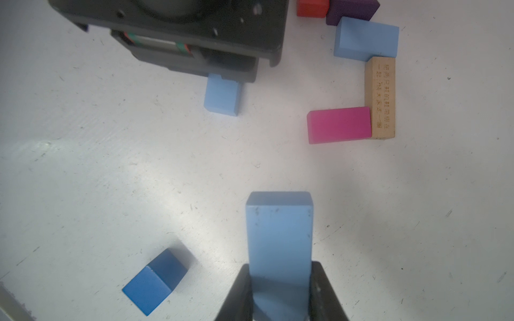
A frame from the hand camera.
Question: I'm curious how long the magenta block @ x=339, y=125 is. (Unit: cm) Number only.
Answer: 6.0

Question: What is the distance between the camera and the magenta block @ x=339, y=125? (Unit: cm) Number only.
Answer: 16.7

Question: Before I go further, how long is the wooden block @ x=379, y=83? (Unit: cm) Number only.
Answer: 7.4

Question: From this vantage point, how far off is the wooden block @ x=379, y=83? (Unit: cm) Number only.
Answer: 17.3

